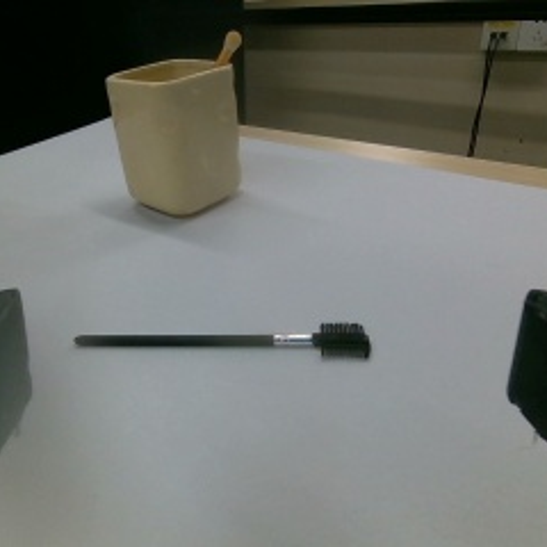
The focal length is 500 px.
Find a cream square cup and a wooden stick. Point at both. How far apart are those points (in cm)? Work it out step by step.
Cream square cup: at (178, 135), depth ≈ 37.4 cm
Wooden stick: at (229, 46), depth ≈ 38.4 cm
Difference in the image plane ≈ 8.2 cm
Depth difference = 38.4 - 37.4 = 1.0 cm
Total distance = √(difference in the image plane² + depth difference²) = √(8.2² + 1.0²) = 8.3 cm
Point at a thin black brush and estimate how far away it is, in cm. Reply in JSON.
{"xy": [224, 340], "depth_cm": 27.3}
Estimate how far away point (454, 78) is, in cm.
136.8
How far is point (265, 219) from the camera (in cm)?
39.9
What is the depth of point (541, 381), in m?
0.077
